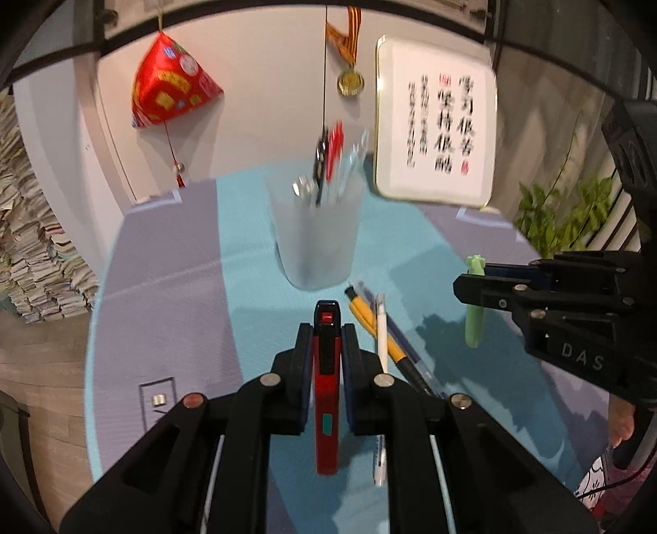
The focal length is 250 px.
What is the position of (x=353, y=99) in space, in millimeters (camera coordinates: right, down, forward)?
(56, -408, 510)

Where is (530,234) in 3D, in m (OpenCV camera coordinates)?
(0.435, -0.073, 0.415)

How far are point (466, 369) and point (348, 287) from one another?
13.2 centimetres

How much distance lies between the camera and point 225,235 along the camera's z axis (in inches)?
10.88

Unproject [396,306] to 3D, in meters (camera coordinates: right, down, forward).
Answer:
(0.061, 0.035, 0.224)

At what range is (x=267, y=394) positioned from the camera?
0.072 meters

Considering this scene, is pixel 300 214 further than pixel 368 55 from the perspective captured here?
No

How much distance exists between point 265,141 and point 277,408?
1.954 ft

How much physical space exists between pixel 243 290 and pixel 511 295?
0.705 feet

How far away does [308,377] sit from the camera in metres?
0.084

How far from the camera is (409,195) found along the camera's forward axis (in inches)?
12.78

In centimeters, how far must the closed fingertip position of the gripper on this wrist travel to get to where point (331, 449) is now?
6.1

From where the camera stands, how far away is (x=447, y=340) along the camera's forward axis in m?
0.201

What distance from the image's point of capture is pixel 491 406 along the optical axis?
156mm

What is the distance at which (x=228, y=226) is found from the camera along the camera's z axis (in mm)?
287

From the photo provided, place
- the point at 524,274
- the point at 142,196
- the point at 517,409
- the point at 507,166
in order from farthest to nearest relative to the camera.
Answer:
1. the point at 507,166
2. the point at 142,196
3. the point at 517,409
4. the point at 524,274

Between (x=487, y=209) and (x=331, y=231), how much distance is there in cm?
29.9

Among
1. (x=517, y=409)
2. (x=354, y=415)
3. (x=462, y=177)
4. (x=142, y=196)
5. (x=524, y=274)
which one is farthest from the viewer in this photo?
(x=142, y=196)

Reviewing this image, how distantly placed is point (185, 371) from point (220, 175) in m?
0.524

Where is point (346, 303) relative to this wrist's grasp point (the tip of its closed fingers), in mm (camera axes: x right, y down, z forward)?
(15, -3, 94)

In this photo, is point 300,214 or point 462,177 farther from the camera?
point 462,177

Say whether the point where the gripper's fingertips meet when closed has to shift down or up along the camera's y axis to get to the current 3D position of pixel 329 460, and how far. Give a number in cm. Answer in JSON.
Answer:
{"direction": "down", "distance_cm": 5.6}

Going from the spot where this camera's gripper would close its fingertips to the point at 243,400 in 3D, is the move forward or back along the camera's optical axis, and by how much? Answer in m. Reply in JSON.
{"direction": "back", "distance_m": 0.064}

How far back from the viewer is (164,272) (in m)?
0.237

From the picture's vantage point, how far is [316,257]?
0.654 feet

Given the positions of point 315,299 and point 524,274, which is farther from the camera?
point 315,299

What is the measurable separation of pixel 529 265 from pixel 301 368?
147 millimetres
